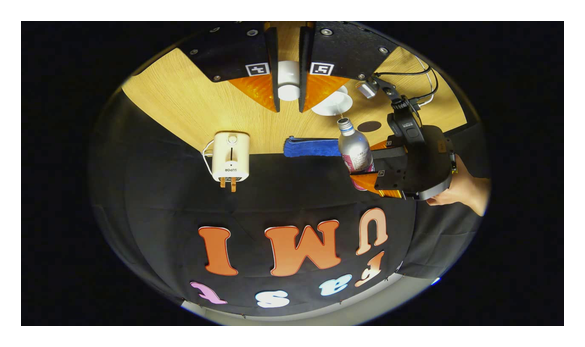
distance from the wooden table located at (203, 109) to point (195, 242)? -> My estimate is 0.591 m.
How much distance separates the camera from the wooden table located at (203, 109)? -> I'd say 0.248 m.
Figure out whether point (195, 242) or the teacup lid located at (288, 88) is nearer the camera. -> Going with the teacup lid located at (288, 88).
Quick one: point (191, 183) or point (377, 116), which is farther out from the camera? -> Point (191, 183) is further away.
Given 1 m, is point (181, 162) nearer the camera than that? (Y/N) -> Y
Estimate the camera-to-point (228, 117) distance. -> I'd estimate 0.313 m.
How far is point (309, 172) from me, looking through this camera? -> Maybe 0.663 m.
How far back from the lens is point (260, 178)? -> I'd say 0.595 m.
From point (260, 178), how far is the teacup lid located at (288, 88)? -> Looks like 0.528 m.
